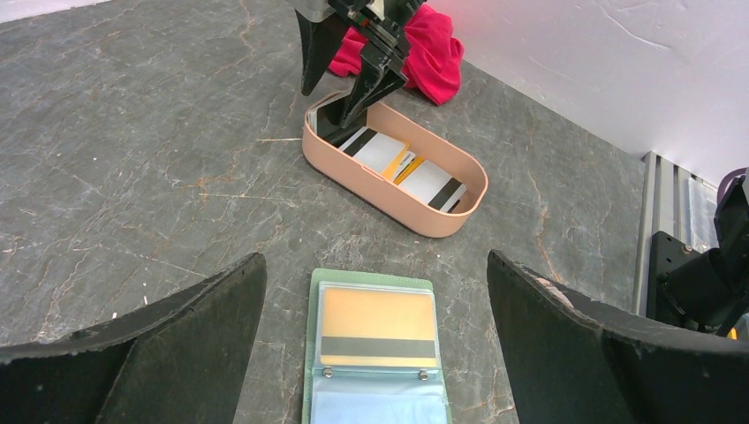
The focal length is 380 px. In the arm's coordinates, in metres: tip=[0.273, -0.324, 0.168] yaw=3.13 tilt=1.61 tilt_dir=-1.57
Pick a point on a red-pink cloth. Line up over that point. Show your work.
Red-pink cloth: pixel (433, 61)
Where the gripper would land: (327, 383)
Offset right in the image ~ 0.093 m
Offset up in the image ~ 0.382 m
Image right, in the arm's axes = (cos(yaw), sin(yaw)) = (cos(3.13), sin(3.13)) = (-1.000, 0.012)
Image up, in the arm's axes = (-sin(yaw), cos(yaw)) = (-0.012, -1.000)
Move = offset right * image right + offset up * image up = 0.093 * (-1.000, 0.012) + 0.382 * (-0.012, -1.000) = (-0.098, -0.381) m
Target = tip + move = (0.273, -0.324) + (-0.098, -0.381) = (0.175, -0.705) m
Length of the move = sqrt((-0.098)**2 + (-0.381)**2) = 0.393 m
Lined up to begin with (within 0.02 m)? 0.393 >= 0.02, so no
